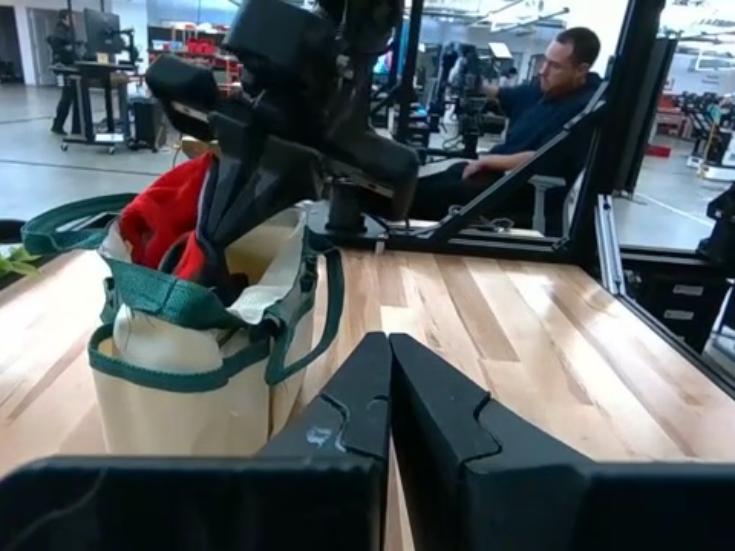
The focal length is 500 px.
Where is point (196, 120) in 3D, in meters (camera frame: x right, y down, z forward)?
(-0.118, -0.107, 0.336)

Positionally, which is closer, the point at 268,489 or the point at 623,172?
the point at 268,489

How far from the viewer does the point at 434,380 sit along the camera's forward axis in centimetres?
8.1

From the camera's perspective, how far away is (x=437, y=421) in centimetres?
6.8

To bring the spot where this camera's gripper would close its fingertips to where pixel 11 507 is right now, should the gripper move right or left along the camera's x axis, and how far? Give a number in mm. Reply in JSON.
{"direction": "left", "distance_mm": 31}

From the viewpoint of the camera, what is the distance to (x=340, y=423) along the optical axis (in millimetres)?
66

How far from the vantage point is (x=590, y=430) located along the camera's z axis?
0.40 meters

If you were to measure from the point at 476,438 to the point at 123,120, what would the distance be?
472.7cm

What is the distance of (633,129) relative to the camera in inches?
28.15

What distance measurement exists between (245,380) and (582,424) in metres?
0.29

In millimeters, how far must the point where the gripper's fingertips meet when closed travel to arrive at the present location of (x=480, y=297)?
540

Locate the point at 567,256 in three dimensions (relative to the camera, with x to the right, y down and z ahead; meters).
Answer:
(0.307, -0.029, 0.778)

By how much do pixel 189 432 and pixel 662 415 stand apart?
390 millimetres

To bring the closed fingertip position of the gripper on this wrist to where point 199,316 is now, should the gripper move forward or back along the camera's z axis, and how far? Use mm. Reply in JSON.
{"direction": "forward", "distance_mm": 119}

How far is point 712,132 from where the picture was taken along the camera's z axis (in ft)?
11.65

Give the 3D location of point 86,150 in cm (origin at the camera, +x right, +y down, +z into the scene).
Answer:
(-236.5, -105.0, 405.1)

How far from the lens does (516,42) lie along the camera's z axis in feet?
10.57

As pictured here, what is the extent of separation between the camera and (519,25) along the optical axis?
124.87 inches

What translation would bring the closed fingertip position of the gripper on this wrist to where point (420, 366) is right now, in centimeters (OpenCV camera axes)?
(0.4, -0.4, -2.3)

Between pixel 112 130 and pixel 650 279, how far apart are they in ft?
14.68

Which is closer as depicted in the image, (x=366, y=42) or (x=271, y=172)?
(x=271, y=172)

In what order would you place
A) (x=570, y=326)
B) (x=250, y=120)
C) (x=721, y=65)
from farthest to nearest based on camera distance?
(x=721, y=65) → (x=570, y=326) → (x=250, y=120)

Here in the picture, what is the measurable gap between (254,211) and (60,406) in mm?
214

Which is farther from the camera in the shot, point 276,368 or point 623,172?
point 623,172

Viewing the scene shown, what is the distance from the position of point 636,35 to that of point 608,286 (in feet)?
1.09

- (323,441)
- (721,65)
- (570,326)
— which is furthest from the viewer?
(721,65)

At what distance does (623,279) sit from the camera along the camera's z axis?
2.241 ft
